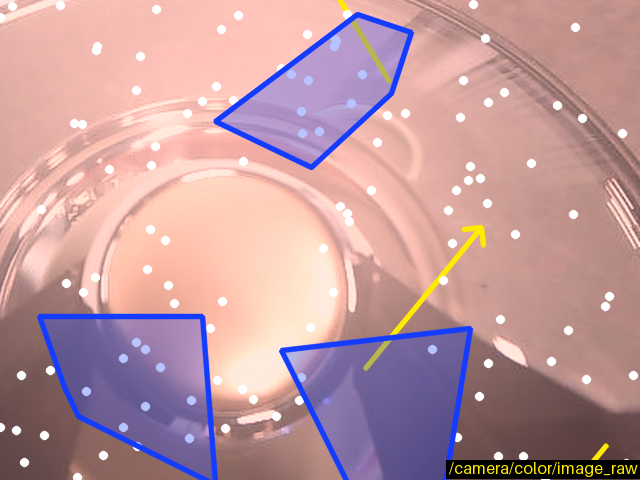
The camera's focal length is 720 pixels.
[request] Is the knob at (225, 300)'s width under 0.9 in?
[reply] No
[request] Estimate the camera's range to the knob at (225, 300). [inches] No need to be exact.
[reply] 4
